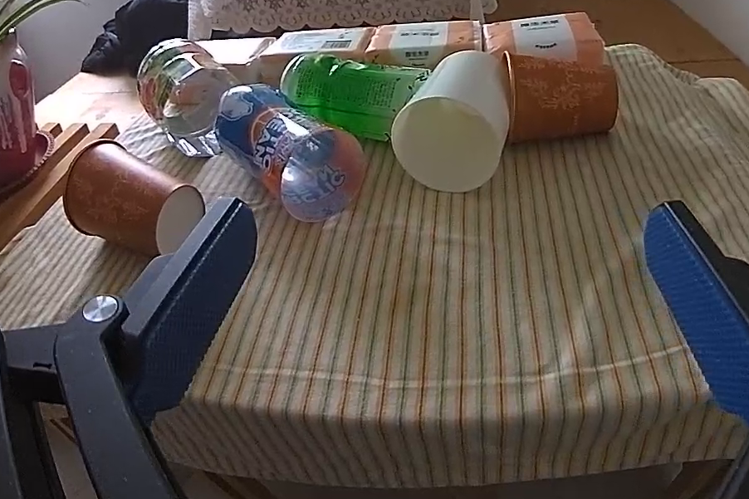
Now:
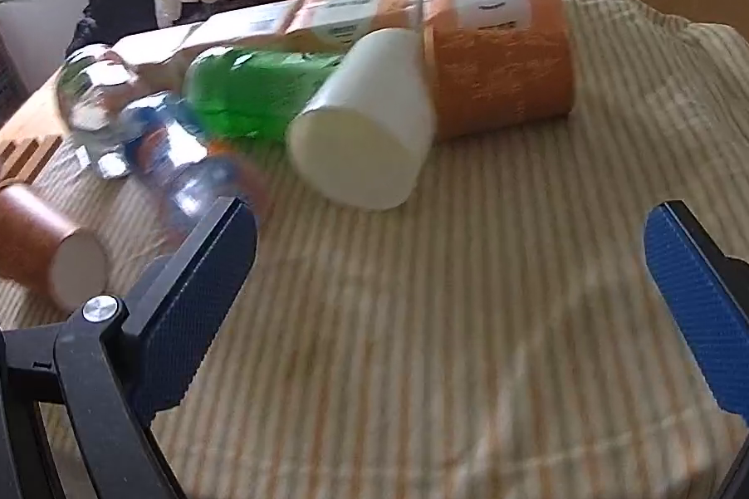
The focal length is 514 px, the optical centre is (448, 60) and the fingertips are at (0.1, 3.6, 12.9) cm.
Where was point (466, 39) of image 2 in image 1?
[537, 62]
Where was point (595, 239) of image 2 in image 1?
[637, 216]
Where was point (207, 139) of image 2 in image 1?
[309, 124]
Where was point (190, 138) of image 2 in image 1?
[295, 121]
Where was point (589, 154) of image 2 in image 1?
[627, 160]
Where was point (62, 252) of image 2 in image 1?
[168, 204]
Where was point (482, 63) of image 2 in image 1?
[550, 81]
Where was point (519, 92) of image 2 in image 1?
[576, 107]
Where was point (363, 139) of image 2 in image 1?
[460, 129]
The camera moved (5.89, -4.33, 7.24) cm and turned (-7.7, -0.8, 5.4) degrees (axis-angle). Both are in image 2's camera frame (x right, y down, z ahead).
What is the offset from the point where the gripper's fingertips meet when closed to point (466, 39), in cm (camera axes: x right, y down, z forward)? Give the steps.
Same point in image 1: (537, 62)
Lens distortion: small
Without the rotation = (537, 62) rotated by (7.7, 0.8, -5.4) degrees = (542, -16)
Parallax in x = 542 − 466 = 76 px
Pixels from centre = 542 − 448 = 94 px
Depth = (focal length × move right − pixels from centre × move ahead) ÷ parallax = (514 × 5.89 − 94 × 7.24) ÷ 76 = (3027.46 − 680.56) ÷ 76 = 2346.9 ÷ 76 = 30.9 cm
Right of the camera = (x − centre x) × depth ÷ focal length = (466 − 448) × 30.9 ÷ 514 = 1.1 cm
Down from the camera = (y − centre y) × depth ÷ focal length = (39 − 60) × 30.9 ÷ 514 = -1.3 cm
From the fingertips = (right, down, depth) − fingertips = (1.1, -1.3, 30.9) − (0.1, 3.6, 12.9) = (1.0, -4.9, 18.0) cm
Between the fingers? no
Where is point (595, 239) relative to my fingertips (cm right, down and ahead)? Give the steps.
Same point in image 1: (637, 216)
Lens distortion: noticeable, but triangulation still works here
Without the rotation = (637, 216) rotated by (7.7, 0.8, -5.4) degrees = (650, 126)
Parallax in y = 126 − 239 = -113 px
Pixels from centre = 126 − 60 = 66 px
Depth = (focal length × move down − pixels from centre × move ahead) ÷ parallax = (514 × (-4.33) − 66 × 7.24) ÷ (-113) = (-2225.62 − 477.84) ÷ (-113) = -2703.46 ÷ (-113) = 23.9 cm
Right of the camera ≈ 7.4 cm
Down from the camera ≈ 9.0 cm
From the fingertips = (right, down, depth) − fingertips = (7.4, 9.0, 23.9) − (0.1, 3.6, 12.9) = (7.3, 5.4, 11.0) cm
Between the fingers? no
